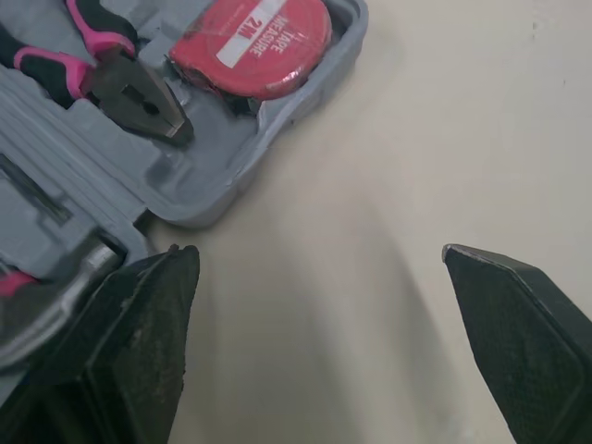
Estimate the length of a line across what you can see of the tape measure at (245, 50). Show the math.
Real size ≈ 6.5 cm
Opposite edges: (171, 50), (326, 50)
Size in pixels = 326 − 171 = 155 px
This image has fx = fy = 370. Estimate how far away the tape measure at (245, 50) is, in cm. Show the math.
Depth = focal length × real size ÷ size in pixels = 370 × 6.5 ÷ 155 = 15.5 cm
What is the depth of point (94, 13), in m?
0.162
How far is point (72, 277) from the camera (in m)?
0.130
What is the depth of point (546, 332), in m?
0.060
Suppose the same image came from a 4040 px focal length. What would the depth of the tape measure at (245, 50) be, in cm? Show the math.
Depth = focal length × real size ÷ size in pixels = 4040 × 6.5 ÷ 155 = 169.4 cm
